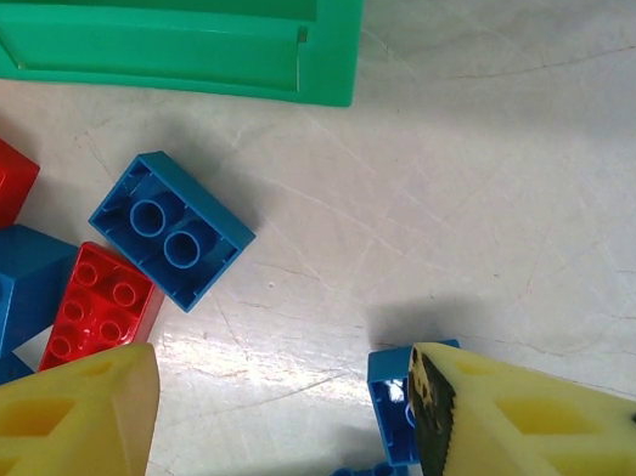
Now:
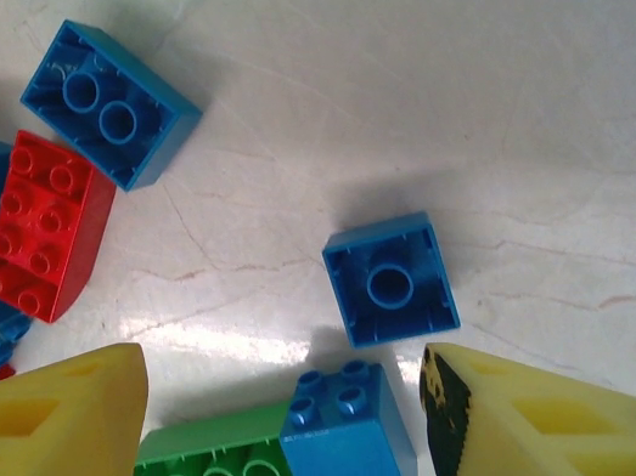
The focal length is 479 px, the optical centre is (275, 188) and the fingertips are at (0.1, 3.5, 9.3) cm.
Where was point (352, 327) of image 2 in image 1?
[390, 446]
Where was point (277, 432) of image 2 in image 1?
out of view
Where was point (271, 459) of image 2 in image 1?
out of view
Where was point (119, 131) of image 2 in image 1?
[183, 257]
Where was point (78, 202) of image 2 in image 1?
[137, 313]
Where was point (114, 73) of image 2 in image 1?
[182, 206]
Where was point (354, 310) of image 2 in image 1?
[391, 429]
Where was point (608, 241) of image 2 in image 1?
[616, 374]
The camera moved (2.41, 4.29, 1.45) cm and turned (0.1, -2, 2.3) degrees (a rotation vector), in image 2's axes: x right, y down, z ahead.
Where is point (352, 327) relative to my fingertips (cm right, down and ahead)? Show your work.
In image 1: (390, 446)
Lens distortion: small
Corrected for the turn = (390, 446) rotated by (-0.1, 2, -2.3) degrees = (418, 444)
Disparity in y = 444 - 327 = 117 px
Pixels from centre = 444 - 188 = 256 px
Depth = (focal length * move down - pixels from centre * move ahead) / disparity = (479 * 4.29 - 256 * 1.45) / 117 = (2054.91 - 371.2) / 117 = 1683.71 / 117 = 14.4 cm
Right of the camera = (x - centre x) * depth / focal length = (352 - 275) * 14.4 / 479 = 2.3 cm
Down from the camera = (y - centre y) * depth / focal length = (327 - 188) * 14.4 / 479 = 4.2 cm
Offset = (right, down, depth) - fingertips = (2.3, 4.2, 14.4) - (0.1, 3.5, 9.3) = (2.2, 0.7, 5.1) cm
Would the fingertips close on that exact spot? no
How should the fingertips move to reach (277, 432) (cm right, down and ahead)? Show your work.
In image 1: out of view, so can't triangulate
Estimated depth ≈ 15.3 cm
Right of the camera = (x - centre x) * depth / focal length = (277 - 275) * 15.3 / 479 = 0.1 cm
Down from the camera = (y - centre y) * depth / focal length = (432 - 188) * 15.3 / 479 = 7.8 cm
Offset = (right, down, depth) - fingertips = (0.1, 7.8, 15.3) - (0.1, 3.5, 9.3) = (0.0, 4.3, 6.0) cm
Would the fingertips close on that exact spot? no
